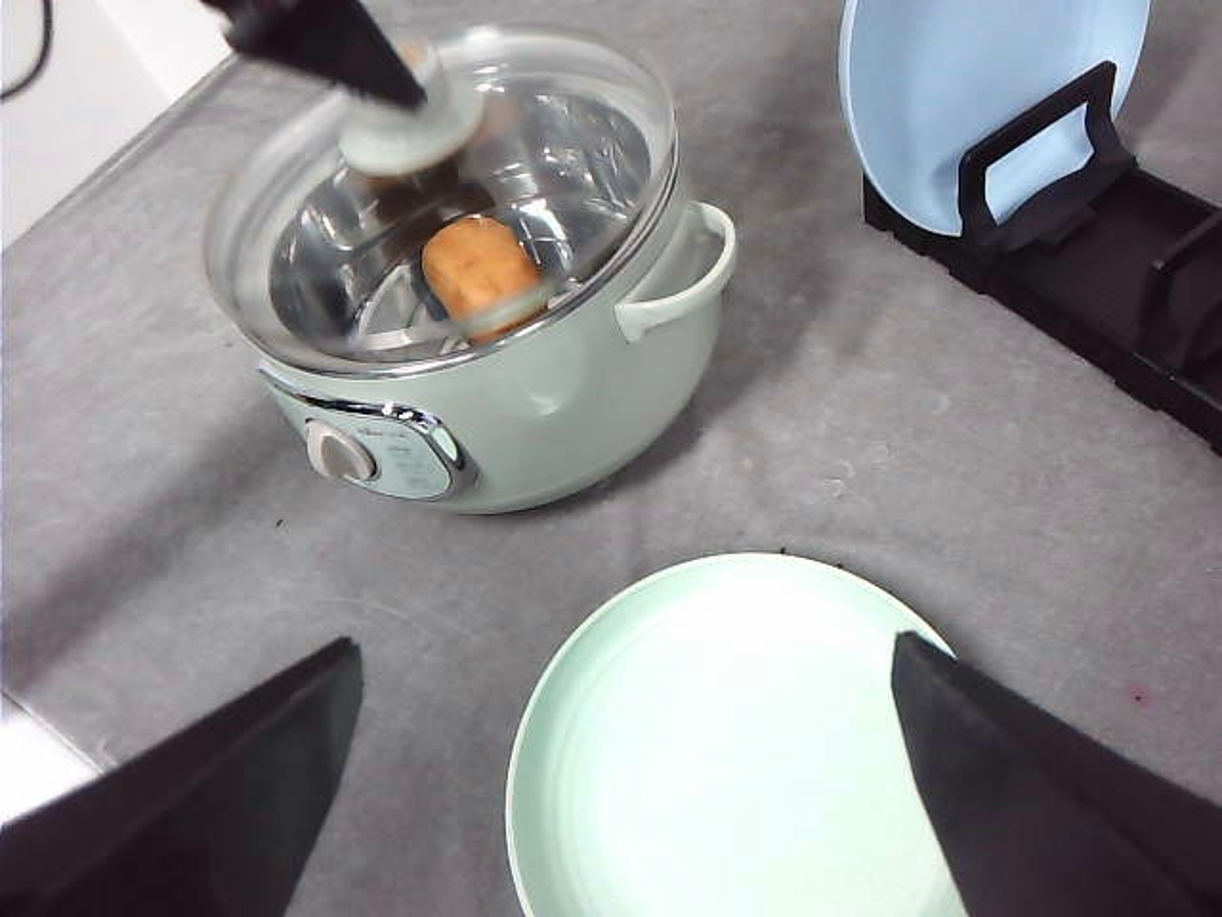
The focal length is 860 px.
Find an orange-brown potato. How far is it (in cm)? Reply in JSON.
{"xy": [484, 272], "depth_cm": 45.5}
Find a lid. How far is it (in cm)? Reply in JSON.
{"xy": [554, 155], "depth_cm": 51.2}
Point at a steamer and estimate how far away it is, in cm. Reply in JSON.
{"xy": [554, 413], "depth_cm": 40.0}
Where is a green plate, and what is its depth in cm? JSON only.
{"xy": [745, 767], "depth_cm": 36.7}
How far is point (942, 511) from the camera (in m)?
0.421
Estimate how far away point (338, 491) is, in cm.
52.1
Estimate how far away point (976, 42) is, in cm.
46.7
